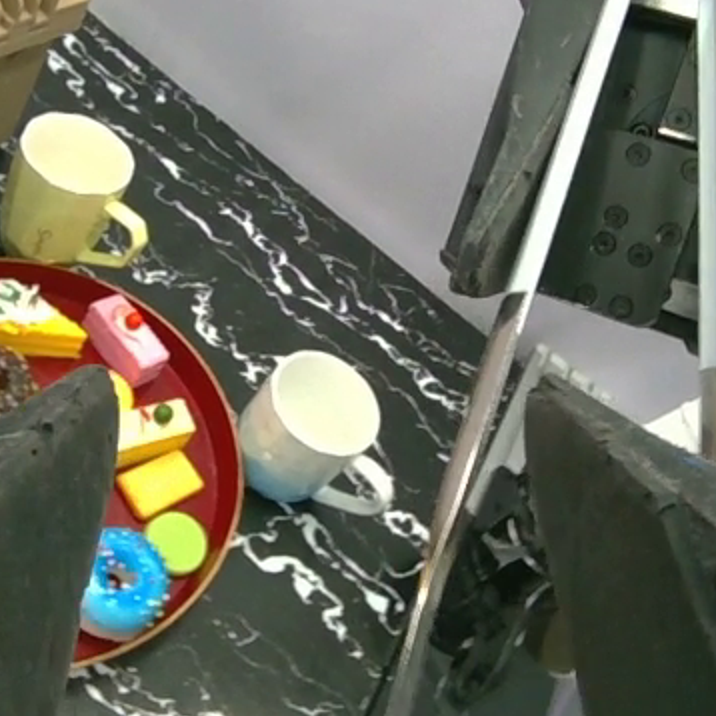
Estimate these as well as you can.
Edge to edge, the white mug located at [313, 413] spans 10 centimeters.
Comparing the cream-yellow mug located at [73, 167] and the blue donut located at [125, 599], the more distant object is the cream-yellow mug.
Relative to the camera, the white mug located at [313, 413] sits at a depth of 65 centimeters.
